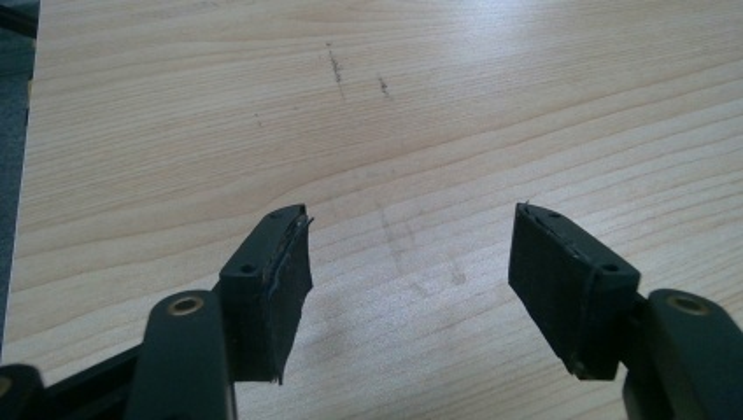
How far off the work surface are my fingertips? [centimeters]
I'd estimate 4.1 cm.
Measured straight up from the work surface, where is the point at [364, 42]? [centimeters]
It's 0.0 cm up.
